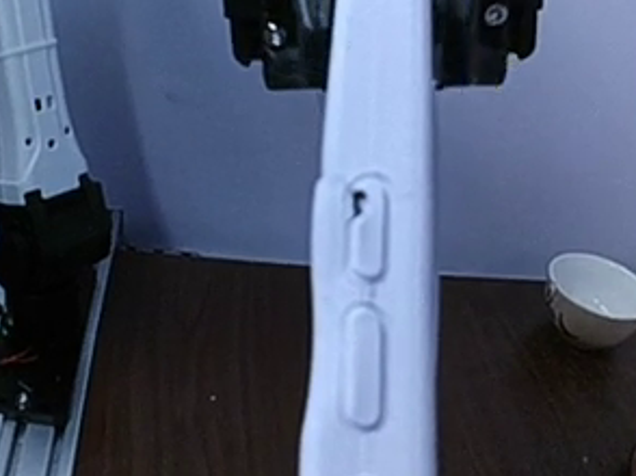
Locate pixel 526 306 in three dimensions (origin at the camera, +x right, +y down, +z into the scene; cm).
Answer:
(22.6, 7.7, 77.8)

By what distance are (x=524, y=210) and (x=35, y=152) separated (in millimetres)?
571

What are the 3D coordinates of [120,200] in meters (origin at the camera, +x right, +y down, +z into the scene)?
(-0.214, -0.038, 0.775)

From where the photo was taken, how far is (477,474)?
556 millimetres

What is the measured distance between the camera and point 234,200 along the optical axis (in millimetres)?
789

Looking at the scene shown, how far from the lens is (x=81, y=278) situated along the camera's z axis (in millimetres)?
650

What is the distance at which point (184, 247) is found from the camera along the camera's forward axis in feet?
2.656

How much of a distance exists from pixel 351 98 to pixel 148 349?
1.882 feet

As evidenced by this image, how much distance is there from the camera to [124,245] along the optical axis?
2.622ft

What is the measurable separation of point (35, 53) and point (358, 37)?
18.04 inches

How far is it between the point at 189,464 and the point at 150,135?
14.14 inches

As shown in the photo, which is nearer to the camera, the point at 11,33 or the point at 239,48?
the point at 239,48

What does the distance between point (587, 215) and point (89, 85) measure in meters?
0.600

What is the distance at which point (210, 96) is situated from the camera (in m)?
0.730

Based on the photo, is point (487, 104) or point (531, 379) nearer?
point (531, 379)

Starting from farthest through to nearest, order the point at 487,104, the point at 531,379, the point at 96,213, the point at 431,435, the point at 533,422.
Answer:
the point at 487,104, the point at 531,379, the point at 533,422, the point at 96,213, the point at 431,435

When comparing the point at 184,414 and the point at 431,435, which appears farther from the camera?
the point at 184,414

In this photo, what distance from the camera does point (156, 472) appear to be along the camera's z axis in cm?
50.9

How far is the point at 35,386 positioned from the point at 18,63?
0.802ft

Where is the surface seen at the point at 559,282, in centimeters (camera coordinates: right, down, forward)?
(24.7, 4.8, 73.0)

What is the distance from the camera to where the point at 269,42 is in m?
0.222

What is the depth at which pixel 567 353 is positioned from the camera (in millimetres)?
713

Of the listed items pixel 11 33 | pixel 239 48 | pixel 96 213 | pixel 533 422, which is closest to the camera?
pixel 239 48
